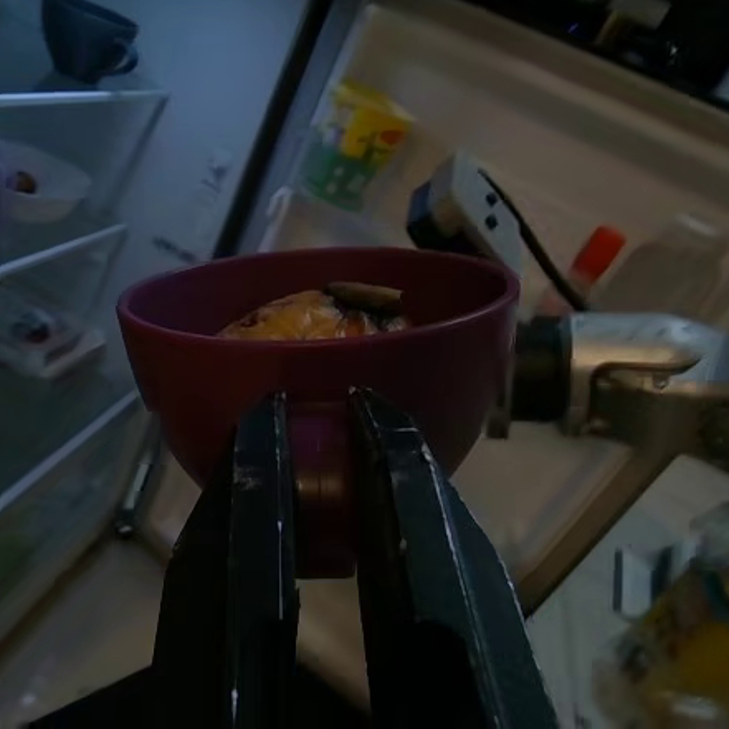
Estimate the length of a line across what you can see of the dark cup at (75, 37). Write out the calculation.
True span ≈ 9.1 cm
Edges: (42, 25), (136, 60)
Span in the image = sqrt((136 - 42)^2 + (60 - 25)^2) = 100 px
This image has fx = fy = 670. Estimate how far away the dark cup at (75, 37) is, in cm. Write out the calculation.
Depth = focal length * true span / span in the image = 670 * 9.1 / 100 = 61.0 cm
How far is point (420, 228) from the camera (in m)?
0.27
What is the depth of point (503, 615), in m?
0.07
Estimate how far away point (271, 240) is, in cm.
76.1
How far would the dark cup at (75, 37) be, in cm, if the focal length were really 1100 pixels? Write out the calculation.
Depth = focal length * true span / span in the image = 1100 * 9.1 / 100 = 100.1 cm
